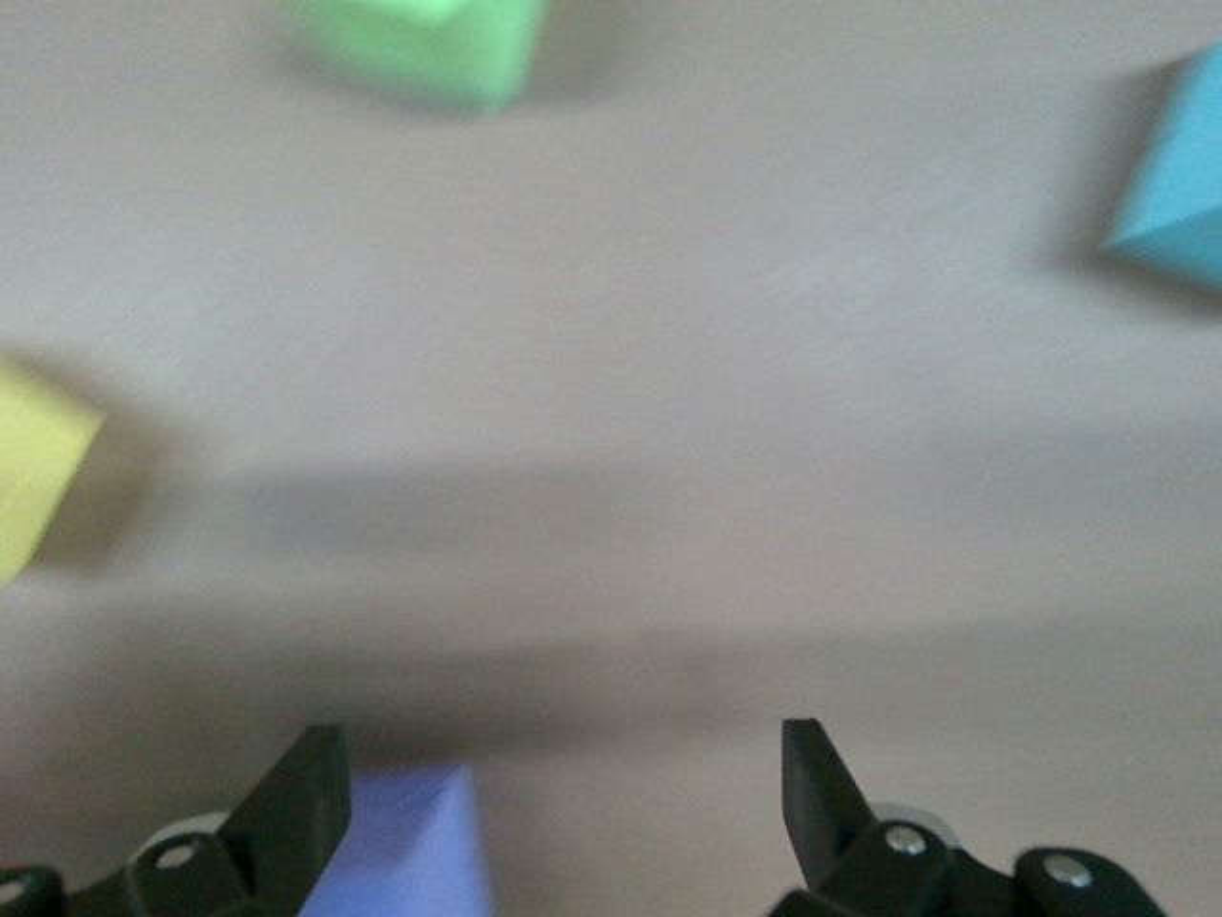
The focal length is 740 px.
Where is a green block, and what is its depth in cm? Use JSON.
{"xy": [464, 52], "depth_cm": 21.0}
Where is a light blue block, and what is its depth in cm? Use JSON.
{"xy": [409, 858], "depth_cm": 20.9}
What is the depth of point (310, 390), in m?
0.256
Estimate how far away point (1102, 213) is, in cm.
23.2
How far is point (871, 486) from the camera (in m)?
0.245
